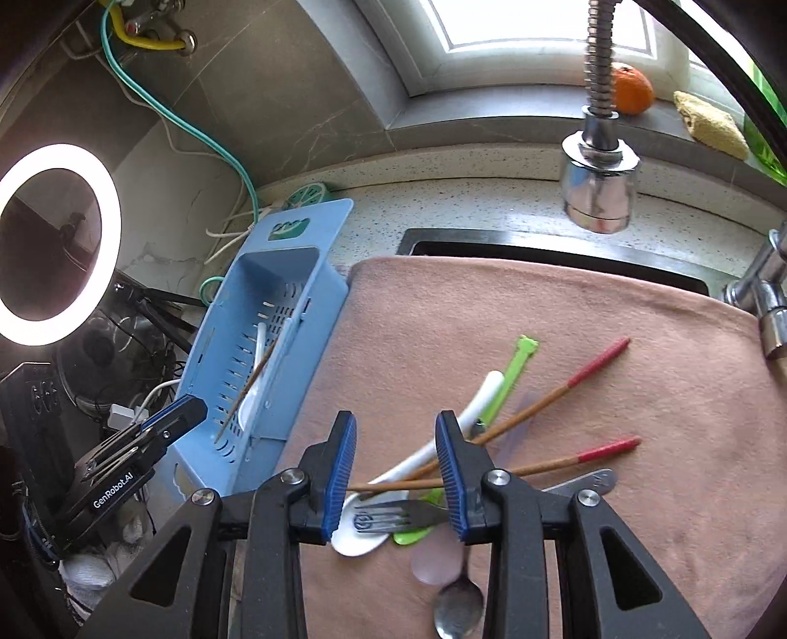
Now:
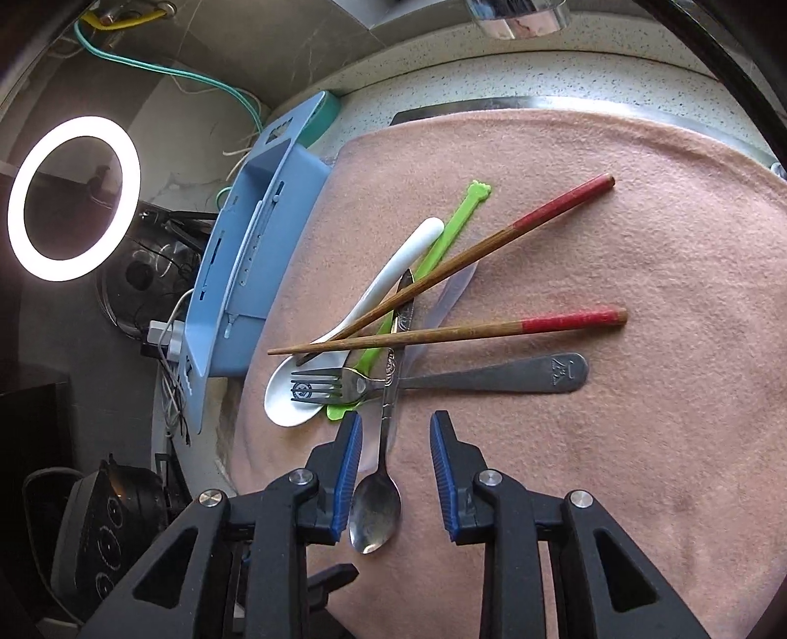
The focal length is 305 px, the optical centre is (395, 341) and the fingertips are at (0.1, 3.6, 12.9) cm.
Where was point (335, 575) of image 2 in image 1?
out of view
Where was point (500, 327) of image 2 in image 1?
[563, 462]
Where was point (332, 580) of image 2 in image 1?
out of view
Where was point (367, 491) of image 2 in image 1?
[452, 596]
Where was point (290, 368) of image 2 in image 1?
[354, 503]
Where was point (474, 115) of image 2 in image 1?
[514, 266]
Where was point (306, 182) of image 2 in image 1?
[328, 299]
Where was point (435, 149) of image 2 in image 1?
[478, 295]
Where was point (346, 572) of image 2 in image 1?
out of view
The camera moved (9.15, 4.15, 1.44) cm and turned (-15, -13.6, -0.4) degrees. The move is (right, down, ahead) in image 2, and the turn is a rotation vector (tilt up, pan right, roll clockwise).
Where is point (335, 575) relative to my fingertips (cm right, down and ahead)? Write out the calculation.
Same point in image 1: out of view, so can't triangulate
Estimated depth ≈ 11.7 cm
Right of the camera ≈ -3.0 cm
Down from the camera ≈ 11.7 cm
Offset = (right, down, depth) − fingertips = (-3.0, 11.7, 11.7) − (0.1, 3.6, 12.9) = (-3.1, 8.1, -1.2) cm
Between the fingers? no
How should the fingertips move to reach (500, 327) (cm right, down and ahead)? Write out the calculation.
Same point in image 1: (563, 462)
Lens distortion: too large to triangulate
Estimated depth ≈ 12.5 cm
Right of the camera ≈ 4.5 cm
Down from the camera ≈ -0.6 cm
Offset = (right, down, depth) − fingertips = (4.5, -0.6, 12.5) − (0.1, 3.6, 12.9) = (4.4, -4.2, -0.4) cm
Between the fingers? no
